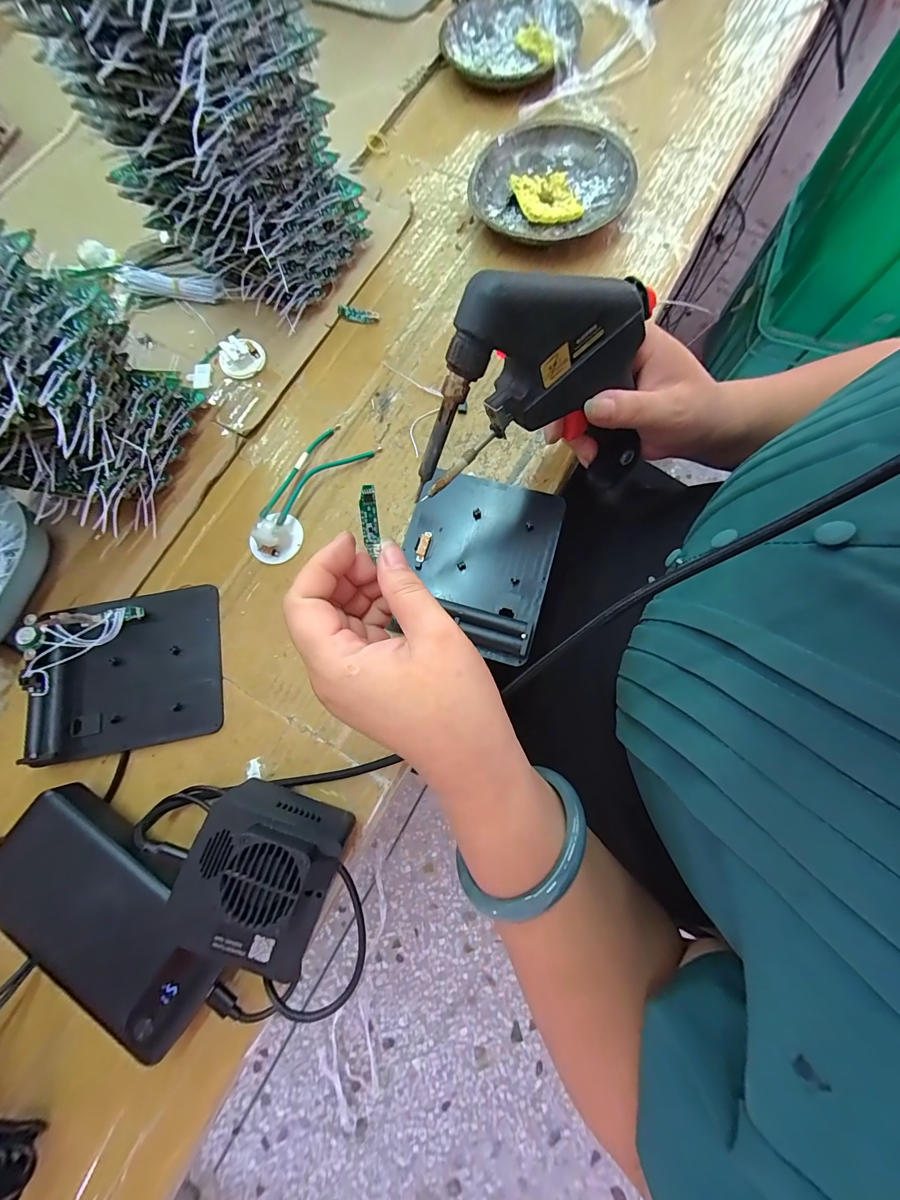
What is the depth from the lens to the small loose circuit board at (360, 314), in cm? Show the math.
Edge pixels: (337, 309), (379, 321)
Physical span across the view ≈ 4.1 cm
Apparent span = √((379 - 337)² + (321 - 309)²) = 44 px
Focal length ≈ 390 px
Distance from the camera = focal length · physical span / apparent span = 390 · 4.1 / 44 = 36.3 cm
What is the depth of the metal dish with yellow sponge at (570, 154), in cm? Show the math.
Edge pixels: (467, 185), (636, 184)
Physical span across the view ≈ 16.1 cm
Apparent span = √((636 - 467)² + (185 - 184)²) = 169 px
Distance from the camera = focal length · physical span / apparent span = 390 · 16.1 / 169 = 37.2 cm
